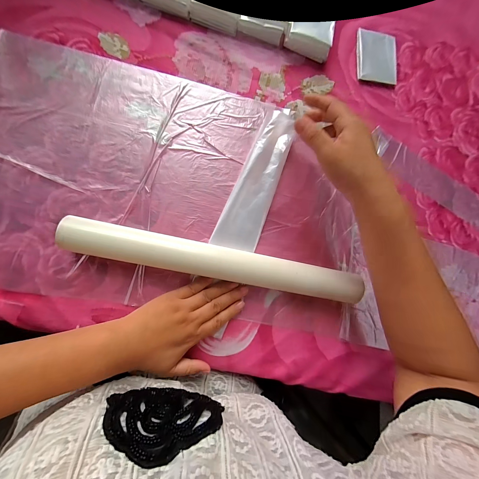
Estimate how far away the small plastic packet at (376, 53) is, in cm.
36.4
